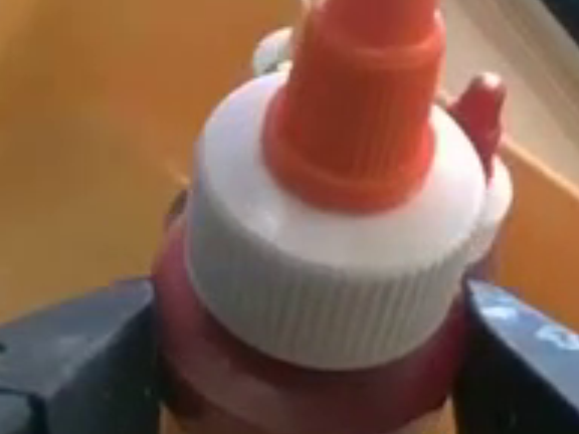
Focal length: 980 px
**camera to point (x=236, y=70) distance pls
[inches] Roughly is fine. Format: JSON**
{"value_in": 11}

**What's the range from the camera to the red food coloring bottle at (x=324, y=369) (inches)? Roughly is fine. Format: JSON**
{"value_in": 4}

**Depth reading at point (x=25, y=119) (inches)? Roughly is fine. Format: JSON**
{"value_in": 12}

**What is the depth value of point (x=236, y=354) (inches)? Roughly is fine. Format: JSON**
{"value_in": 4}

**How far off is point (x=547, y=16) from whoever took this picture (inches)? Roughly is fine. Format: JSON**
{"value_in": 16}

